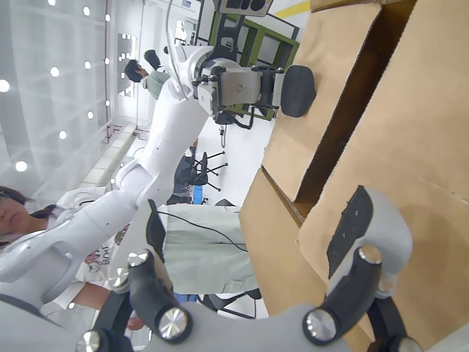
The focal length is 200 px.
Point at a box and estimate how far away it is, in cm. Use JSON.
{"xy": [348, 46], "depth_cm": 18.5}
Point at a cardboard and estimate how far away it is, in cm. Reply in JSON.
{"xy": [436, 139], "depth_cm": 10.8}
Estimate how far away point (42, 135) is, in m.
3.832
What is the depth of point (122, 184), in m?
0.443
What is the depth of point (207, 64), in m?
0.267
